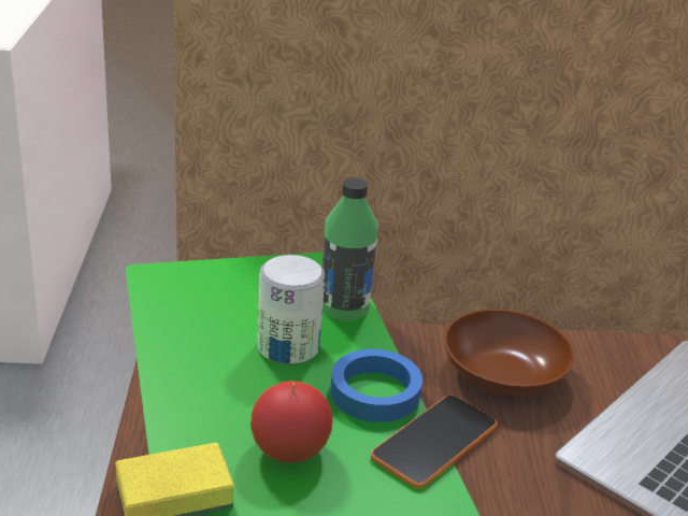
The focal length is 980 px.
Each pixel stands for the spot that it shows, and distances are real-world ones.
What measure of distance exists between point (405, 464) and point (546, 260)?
70.3 centimetres

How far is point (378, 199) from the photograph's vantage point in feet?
5.087

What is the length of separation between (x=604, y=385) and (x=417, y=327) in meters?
0.240

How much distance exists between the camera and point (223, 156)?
1507 millimetres

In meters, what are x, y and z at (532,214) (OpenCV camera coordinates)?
(0.304, -0.070, 1.571)

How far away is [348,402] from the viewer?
1.070 metres

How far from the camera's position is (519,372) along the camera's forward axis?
3.807 feet

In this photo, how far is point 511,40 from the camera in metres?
1.422

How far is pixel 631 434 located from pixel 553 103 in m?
0.593

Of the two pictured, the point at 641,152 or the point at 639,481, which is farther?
the point at 641,152

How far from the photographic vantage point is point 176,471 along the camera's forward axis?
3.086 feet

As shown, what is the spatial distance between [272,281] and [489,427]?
288 millimetres

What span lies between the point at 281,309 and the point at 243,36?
0.490m

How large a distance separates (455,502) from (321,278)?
29.4cm

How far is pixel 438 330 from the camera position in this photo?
123.1 cm

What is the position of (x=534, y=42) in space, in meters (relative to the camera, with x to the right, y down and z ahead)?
(0.279, -0.315, 1.425)

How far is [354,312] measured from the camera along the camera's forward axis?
1.232 meters

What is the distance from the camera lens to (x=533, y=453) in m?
1.044

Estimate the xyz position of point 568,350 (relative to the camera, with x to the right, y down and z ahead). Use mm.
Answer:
(265, 110, 1152)
